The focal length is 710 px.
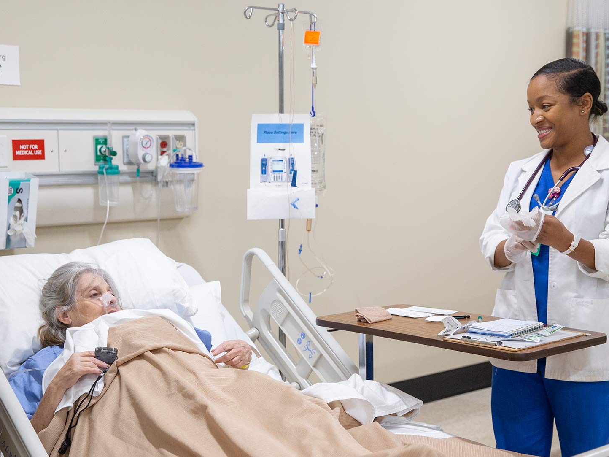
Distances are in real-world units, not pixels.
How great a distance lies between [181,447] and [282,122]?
4.54ft

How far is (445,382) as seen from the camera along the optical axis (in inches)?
155

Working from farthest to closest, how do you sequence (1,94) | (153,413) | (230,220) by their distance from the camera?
(230,220)
(1,94)
(153,413)

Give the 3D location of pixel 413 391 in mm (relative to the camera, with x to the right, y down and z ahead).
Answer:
(583, 870, 3786)

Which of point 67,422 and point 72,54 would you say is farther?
point 72,54

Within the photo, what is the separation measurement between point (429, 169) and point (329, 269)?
807mm

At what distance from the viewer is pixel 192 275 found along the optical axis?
9.03 feet

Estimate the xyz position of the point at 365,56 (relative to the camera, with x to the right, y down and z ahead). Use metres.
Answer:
(0.30, -0.84, 3.46)

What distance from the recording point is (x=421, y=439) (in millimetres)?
1842

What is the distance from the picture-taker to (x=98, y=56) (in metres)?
2.74

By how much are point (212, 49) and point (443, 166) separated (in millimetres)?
1447

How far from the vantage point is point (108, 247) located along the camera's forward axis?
8.39 feet

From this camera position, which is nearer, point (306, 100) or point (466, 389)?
point (306, 100)

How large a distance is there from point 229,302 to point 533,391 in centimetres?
150

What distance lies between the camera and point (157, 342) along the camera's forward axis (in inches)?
79.1

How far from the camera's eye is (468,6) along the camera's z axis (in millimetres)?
3789

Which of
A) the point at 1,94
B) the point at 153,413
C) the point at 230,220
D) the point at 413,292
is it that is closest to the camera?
the point at 153,413

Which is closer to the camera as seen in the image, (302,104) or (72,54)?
(72,54)

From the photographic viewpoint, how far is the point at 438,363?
153 inches

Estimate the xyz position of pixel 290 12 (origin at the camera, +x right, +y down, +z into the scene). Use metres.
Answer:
(-0.05, -0.83, 2.72)

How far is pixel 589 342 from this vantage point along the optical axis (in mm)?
1766

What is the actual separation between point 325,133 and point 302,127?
579mm

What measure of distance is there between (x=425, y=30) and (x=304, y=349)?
1989 mm
